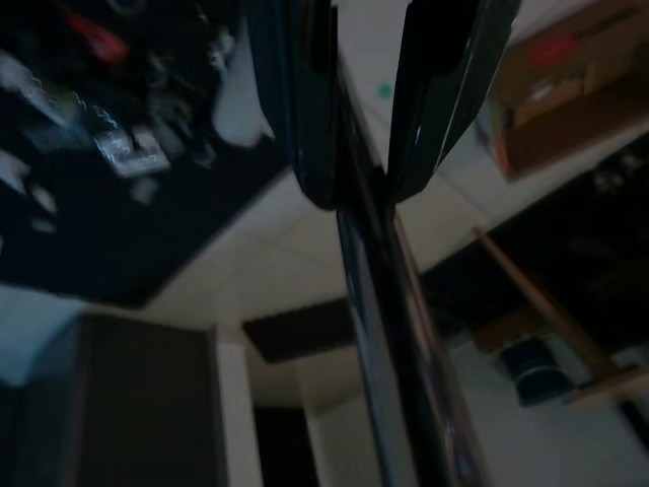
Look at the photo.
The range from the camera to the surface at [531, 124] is 103.8 centimetres.
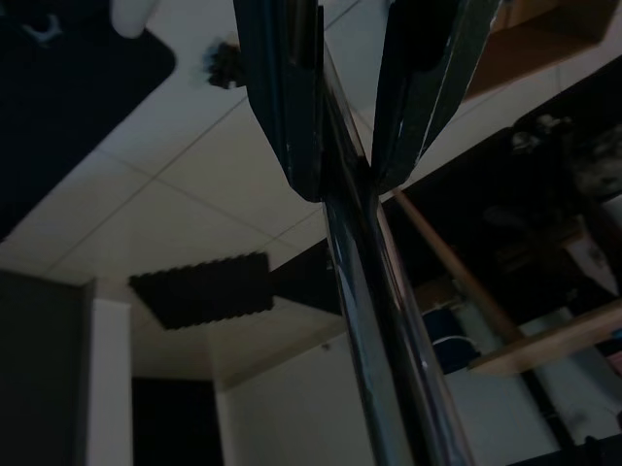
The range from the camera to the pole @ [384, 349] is 8.2 centimetres.
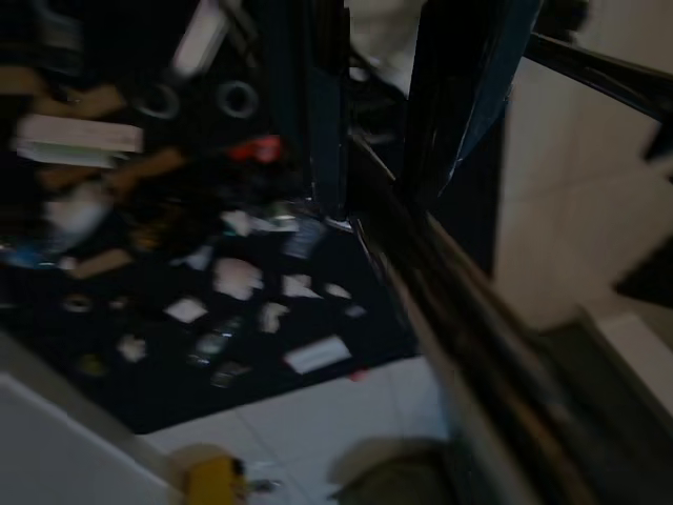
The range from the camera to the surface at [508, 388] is 6.4 centimetres.
